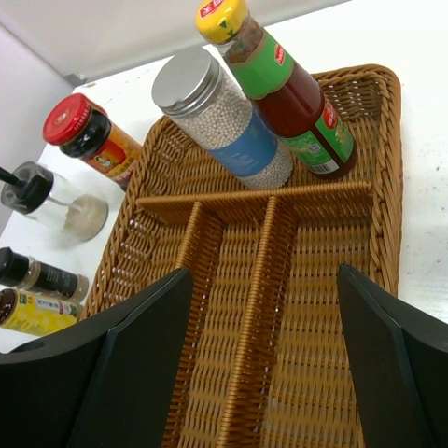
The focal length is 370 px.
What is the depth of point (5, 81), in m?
0.698
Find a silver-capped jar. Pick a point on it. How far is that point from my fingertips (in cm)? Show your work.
Where the fingertips would meet: at (263, 275), depth ≈ 14.9 cm
Silver-capped jar: at (223, 118), depth ≈ 29.0 cm
Forward = object depth − fingertip depth = 29.0 − 14.9 = 14.1 cm
Right of the fingertips ≈ -3.6 cm
Down from the fingertips ≈ -10.6 cm
Distance = √(forward² + right² + down²) = √(14.1² + (-3.6)² + (-10.6)²) = 18.0 cm
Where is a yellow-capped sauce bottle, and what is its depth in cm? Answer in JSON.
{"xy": [280, 89], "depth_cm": 25.6}
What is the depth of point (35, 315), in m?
0.366
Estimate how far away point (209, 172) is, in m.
0.445
